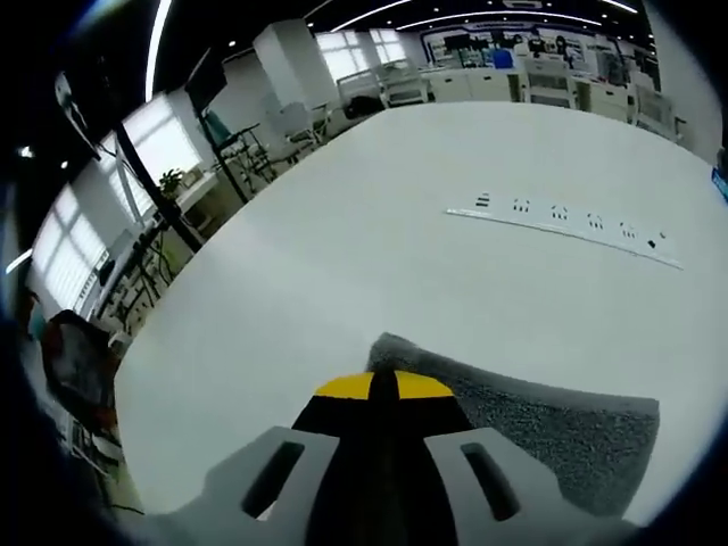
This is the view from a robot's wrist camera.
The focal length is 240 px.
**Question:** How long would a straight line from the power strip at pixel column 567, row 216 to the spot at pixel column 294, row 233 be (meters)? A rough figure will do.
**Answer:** About 0.34 meters.

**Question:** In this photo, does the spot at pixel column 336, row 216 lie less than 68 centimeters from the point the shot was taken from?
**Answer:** Yes.

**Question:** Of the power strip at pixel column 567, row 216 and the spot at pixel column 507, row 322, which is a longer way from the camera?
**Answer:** The power strip at pixel column 567, row 216.

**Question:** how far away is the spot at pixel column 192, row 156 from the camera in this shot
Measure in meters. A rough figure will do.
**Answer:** About 2.75 meters.

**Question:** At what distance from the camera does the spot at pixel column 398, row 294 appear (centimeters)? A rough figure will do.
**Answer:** About 20 centimeters.

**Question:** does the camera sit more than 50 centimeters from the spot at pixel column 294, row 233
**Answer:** No.

